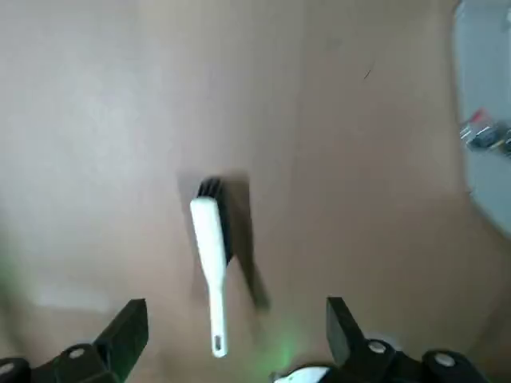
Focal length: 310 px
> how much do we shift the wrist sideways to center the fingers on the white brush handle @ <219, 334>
52 mm left.
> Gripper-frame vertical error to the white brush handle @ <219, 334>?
210 mm down.
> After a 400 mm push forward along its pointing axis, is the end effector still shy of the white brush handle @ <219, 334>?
No.
